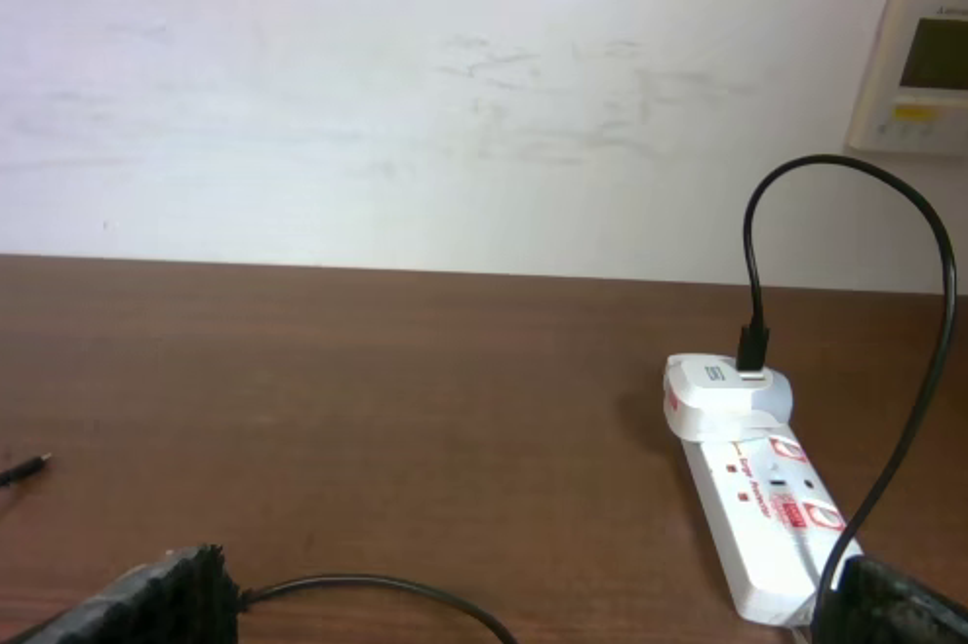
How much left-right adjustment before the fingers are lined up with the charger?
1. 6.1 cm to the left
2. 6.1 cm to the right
1
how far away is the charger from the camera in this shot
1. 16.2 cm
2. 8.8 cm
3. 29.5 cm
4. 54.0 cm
3
